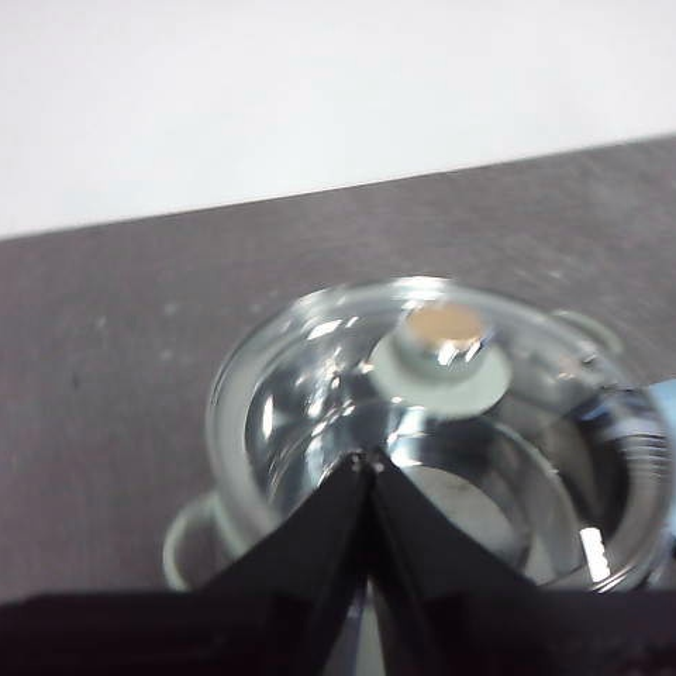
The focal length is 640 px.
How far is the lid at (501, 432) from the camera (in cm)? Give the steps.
True span ≈ 24.4 cm
Opposite edges: (213, 391), (669, 456)
Span in pixels = √((669 − 213)² + (456 − 391)²) = 461 px
Depth = focal length × true span ÷ span in pixels = 640 × 24.4 ÷ 461 = 33.9 cm
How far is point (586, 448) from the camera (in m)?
0.375
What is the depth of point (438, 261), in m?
0.715
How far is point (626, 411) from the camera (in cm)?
36.4
